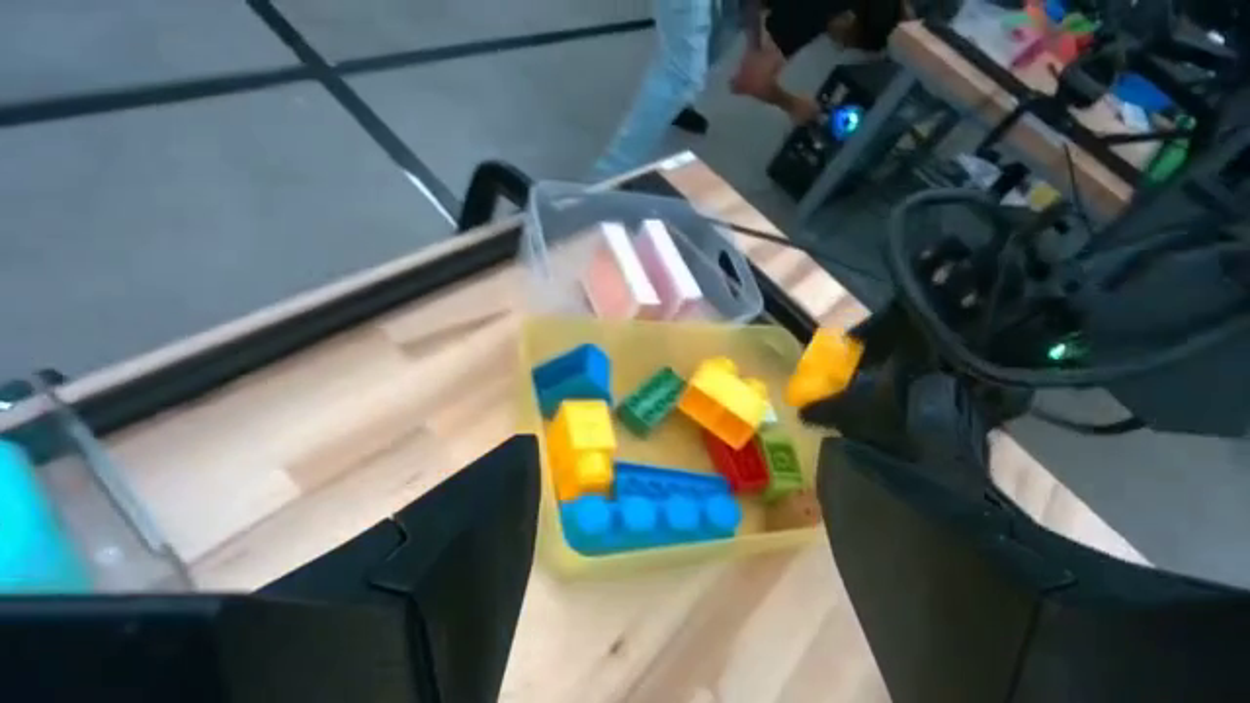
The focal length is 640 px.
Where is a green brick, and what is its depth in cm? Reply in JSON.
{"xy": [645, 409], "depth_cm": 51.4}
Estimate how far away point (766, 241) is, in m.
0.765
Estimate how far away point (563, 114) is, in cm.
231.7
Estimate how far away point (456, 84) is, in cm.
217.3
